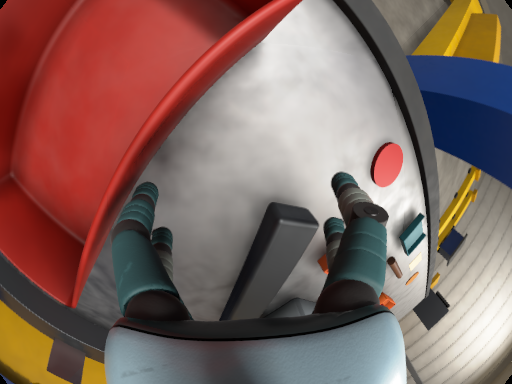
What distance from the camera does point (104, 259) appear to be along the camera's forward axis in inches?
7.10

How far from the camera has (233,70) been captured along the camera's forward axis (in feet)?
0.418

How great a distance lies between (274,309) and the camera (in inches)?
11.97

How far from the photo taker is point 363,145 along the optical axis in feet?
0.602

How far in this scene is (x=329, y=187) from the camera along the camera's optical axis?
19.9cm

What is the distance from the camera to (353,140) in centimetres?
17.8

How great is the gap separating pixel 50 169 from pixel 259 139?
0.224 m

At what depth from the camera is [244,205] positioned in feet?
0.610

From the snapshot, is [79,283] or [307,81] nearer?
[79,283]

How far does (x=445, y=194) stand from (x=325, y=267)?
11.649 feet

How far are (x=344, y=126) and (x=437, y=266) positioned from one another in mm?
6036

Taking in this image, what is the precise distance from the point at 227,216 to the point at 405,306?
144.4cm

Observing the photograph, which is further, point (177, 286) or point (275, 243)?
point (177, 286)

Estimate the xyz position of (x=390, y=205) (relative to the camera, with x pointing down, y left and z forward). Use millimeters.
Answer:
(21, -209, 243)

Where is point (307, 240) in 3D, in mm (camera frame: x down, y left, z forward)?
(48, -51, 180)

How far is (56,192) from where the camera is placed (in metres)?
0.124

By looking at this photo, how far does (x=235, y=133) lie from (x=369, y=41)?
0.549ft

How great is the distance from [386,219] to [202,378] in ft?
0.264

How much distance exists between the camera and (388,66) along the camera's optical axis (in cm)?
13.1

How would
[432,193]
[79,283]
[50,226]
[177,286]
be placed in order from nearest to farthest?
[79,283], [50,226], [177,286], [432,193]

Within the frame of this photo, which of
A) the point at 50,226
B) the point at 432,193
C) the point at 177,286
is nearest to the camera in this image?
the point at 50,226

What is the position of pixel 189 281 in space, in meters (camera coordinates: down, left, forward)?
(0.119, 0.089, 0.223)

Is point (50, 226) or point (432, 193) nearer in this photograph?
point (50, 226)
